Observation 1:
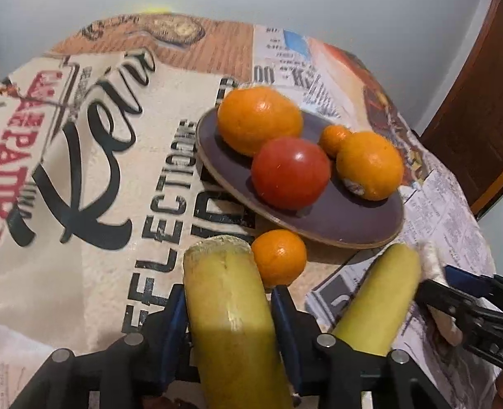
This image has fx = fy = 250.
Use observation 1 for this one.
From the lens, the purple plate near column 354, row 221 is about 19 cm away.
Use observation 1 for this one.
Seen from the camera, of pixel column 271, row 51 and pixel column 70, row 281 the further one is pixel column 271, row 51.
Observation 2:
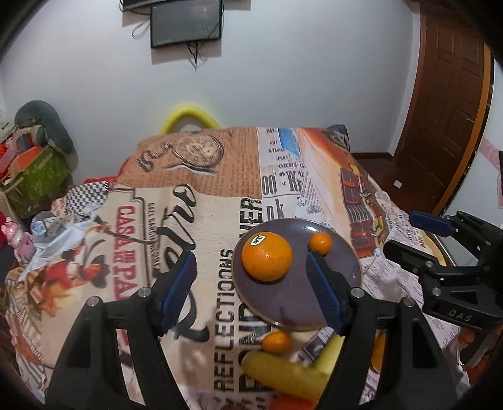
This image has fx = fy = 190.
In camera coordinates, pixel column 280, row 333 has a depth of 18 cm.
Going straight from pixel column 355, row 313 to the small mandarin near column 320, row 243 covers 23 cm.
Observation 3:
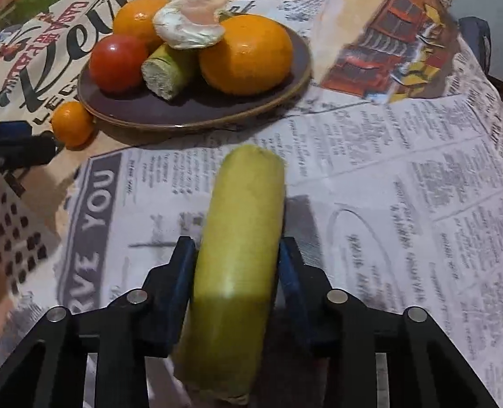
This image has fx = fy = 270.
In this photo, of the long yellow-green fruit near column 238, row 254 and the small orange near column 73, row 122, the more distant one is the small orange.
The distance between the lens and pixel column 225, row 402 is 10 cm.
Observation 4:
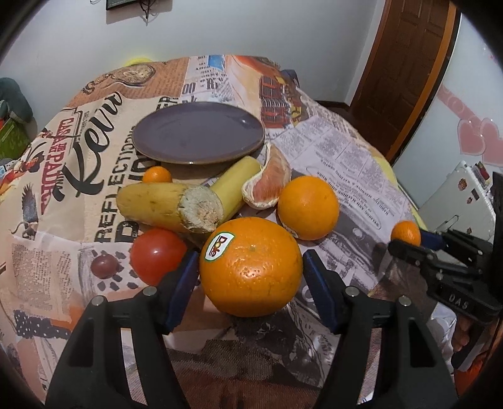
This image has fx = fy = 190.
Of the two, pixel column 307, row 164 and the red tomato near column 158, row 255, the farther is pixel column 307, row 164.
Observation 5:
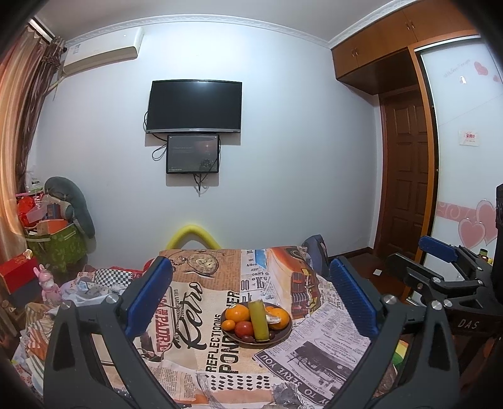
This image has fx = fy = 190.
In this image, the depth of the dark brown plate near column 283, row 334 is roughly 40 cm.
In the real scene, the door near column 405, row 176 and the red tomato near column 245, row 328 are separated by 215 cm, point to point.
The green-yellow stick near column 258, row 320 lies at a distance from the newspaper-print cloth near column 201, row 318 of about 19 cm.
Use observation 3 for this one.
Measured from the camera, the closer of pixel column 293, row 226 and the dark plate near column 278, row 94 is pixel column 293, row 226.
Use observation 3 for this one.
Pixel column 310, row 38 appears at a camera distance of 21 cm.
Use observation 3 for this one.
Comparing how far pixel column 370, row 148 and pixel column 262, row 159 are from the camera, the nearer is pixel column 262, row 159.
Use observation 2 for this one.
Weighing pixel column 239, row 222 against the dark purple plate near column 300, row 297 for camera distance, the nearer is the dark purple plate near column 300, row 297.
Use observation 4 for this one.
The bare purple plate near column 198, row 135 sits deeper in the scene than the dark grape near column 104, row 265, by 13 cm.
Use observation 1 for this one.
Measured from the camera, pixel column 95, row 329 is 10 cm away.
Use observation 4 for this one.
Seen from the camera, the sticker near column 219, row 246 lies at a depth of 10 cm.
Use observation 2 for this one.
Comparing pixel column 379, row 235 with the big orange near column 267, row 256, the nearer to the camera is the big orange near column 267, row 256.
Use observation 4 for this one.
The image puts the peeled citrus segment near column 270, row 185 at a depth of 18 cm.
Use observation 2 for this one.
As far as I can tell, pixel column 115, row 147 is 104 cm from the camera.
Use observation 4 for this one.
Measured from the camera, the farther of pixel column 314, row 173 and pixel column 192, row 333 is pixel column 314, row 173.
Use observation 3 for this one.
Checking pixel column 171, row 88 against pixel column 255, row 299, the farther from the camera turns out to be pixel column 171, row 88.
